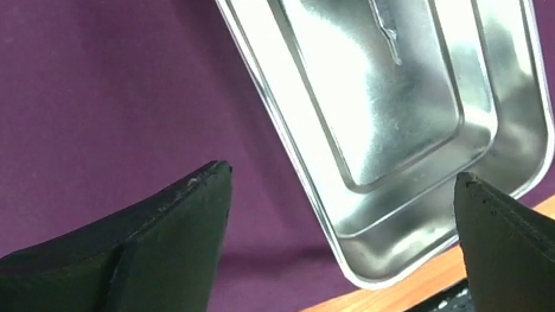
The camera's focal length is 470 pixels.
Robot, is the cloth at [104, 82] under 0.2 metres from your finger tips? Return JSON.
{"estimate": true}
